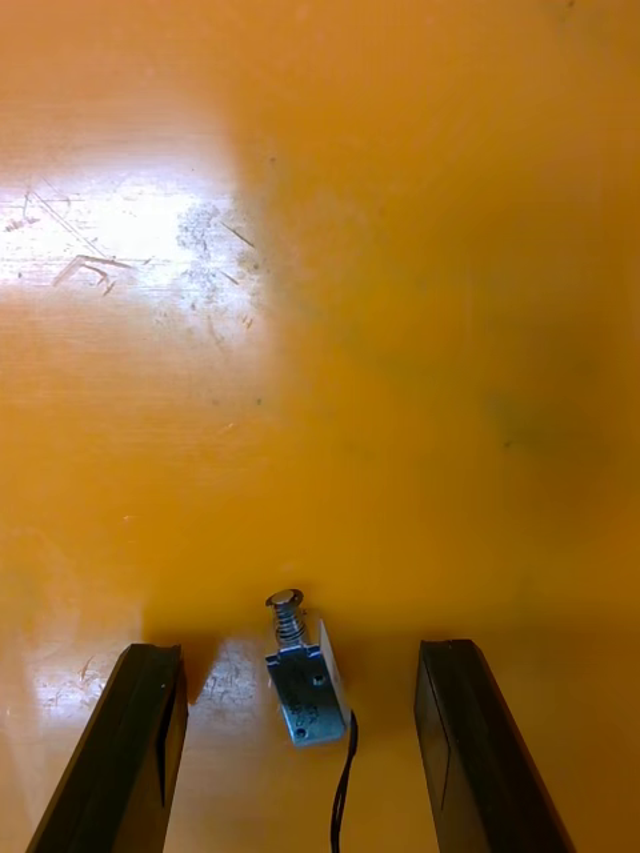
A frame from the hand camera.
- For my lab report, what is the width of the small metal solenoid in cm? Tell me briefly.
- Roughly 1.2 cm.
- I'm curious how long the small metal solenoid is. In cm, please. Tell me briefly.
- It's 2.8 cm long.
